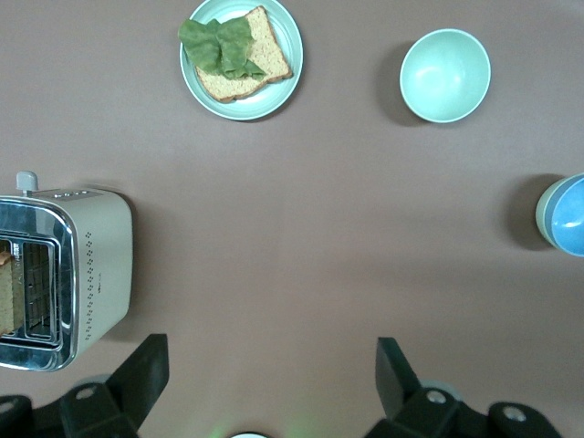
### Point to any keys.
This photo doesn't show any keys.

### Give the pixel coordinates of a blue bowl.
[570, 215]

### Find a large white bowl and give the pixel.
The camera can't see the large white bowl from here.

